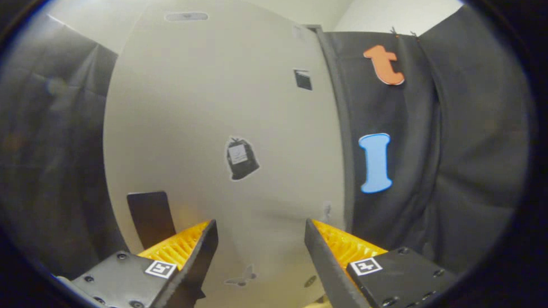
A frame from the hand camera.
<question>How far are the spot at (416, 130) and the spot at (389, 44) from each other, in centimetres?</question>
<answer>49.4 centimetres</answer>
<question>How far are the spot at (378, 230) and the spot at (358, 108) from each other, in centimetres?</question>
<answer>66.0 centimetres</answer>
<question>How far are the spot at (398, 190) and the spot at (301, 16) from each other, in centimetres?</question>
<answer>190.9 centimetres</answer>
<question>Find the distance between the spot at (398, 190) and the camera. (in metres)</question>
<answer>0.676 metres</answer>
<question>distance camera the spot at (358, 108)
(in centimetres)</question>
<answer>70.2 centimetres</answer>
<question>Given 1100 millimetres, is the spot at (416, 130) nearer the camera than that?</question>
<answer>Yes</answer>
